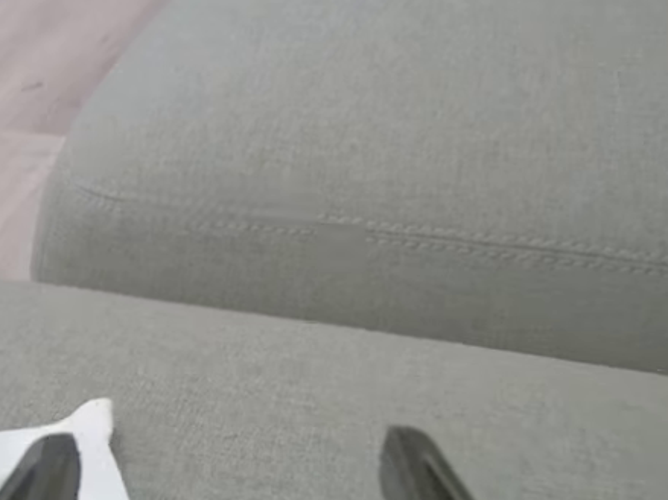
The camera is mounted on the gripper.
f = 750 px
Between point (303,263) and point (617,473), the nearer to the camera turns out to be point (617,473).
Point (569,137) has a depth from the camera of 42.5 centimetres.
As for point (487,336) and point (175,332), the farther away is point (487,336).
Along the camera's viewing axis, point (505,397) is 25.5 centimetres out.
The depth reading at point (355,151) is 42.2 centimetres.
